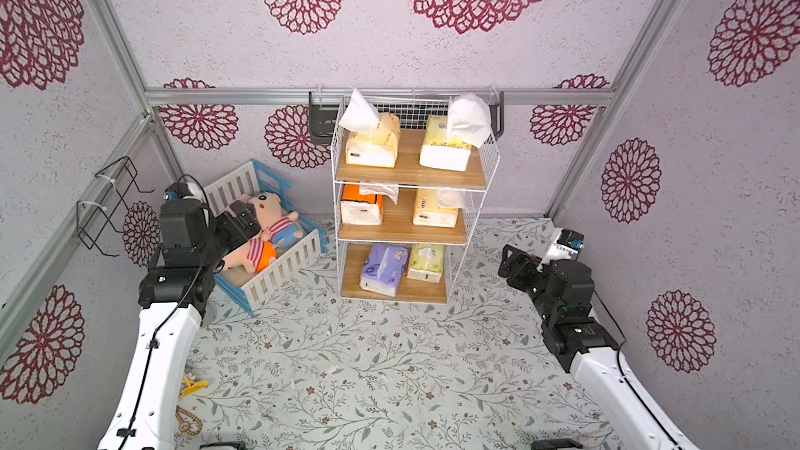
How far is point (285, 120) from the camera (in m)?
1.025
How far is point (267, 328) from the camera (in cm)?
98.3
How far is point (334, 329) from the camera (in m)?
0.983
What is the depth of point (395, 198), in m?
0.848
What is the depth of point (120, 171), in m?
0.836
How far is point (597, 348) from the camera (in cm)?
55.3
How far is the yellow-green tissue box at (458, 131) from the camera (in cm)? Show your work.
Edge pixels: (450, 170), (465, 92)
Real size ~ 15.9 cm
Apparent size = sqrt((465 - 450)**2 + (170 - 92)**2) = 79 px
Focal length ~ 370 px
Distance = focal length * real size / apparent size = 370 * 15.9 / 79 = 74.5 cm
